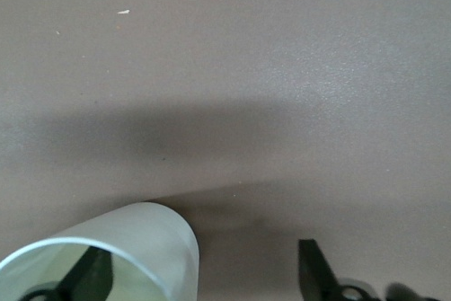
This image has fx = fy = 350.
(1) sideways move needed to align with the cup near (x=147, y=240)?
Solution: left by 1.8 cm
